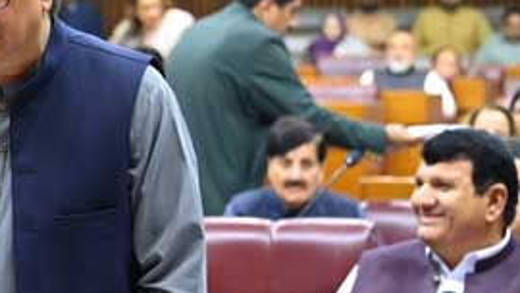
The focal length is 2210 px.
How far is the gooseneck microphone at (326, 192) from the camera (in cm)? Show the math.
Opposite edges: (349, 153), (349, 218)
True span parallel to the image plane: about 20.9 cm
Apparent span = 218 - 153 = 65 px
Depth = focal length * true span / apparent span = 2210 * 20.9 / 65 = 710.6 cm
